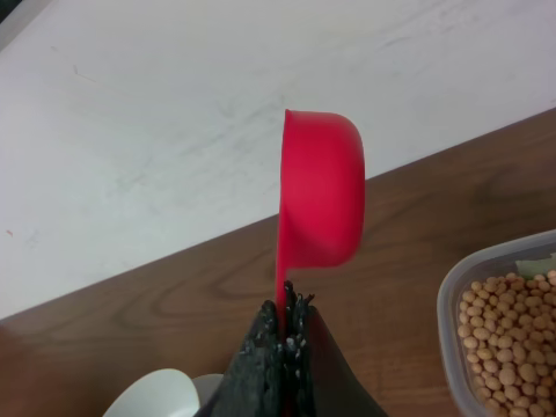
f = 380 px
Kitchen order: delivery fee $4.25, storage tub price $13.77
[request] Is pixel (502, 379) at less than 9.2 cm from the camera?
[reply] No
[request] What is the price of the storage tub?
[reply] The storage tub costs $13.77.
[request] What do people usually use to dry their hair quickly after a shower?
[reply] A hair dryer
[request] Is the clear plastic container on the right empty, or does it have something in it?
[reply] It has something in it
[request] Depth check: which is nearer the camera, pixel (443, 269) or pixel (519, 260)?
[reply] Pixel (519, 260)
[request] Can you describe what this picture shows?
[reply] A gripper holds a red scoop over a dark wooden surface, with a clear container of round tan beans on the right, a white rounded object at the lower left and a pale surface behind.
[request] Which object lies further away from the lens, the beans seen at (553, 330) or pixel (341, 312)?
[reply] Pixel (341, 312)
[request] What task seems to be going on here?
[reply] Scooping beans
